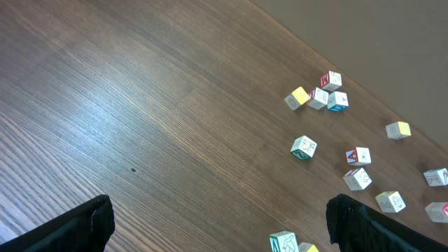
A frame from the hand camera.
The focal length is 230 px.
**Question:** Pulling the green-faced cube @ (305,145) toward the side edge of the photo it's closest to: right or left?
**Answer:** right

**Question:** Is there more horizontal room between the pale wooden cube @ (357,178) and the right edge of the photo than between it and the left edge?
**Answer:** no

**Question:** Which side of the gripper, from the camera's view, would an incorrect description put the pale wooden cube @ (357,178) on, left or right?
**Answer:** left

